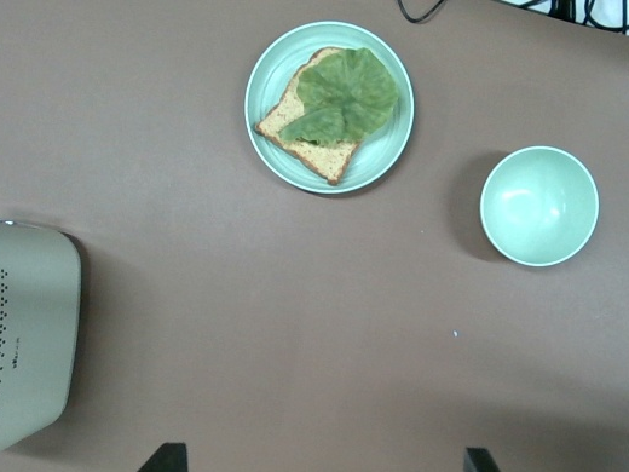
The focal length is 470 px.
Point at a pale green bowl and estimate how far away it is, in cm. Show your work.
Position in the image: (538, 205)
Edges: (479, 206), (599, 206)
Size in pixels = 599 − 479 = 120 px
True size ≈ 13.5 cm
Depth = focal length × true size ÷ size in pixels = 470 × 13.5 ÷ 120 = 52.9 cm
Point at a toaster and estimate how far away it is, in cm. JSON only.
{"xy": [13, 339], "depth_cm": 47.0}
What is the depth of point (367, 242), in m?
0.58
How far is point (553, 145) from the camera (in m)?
0.58
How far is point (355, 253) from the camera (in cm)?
58.6
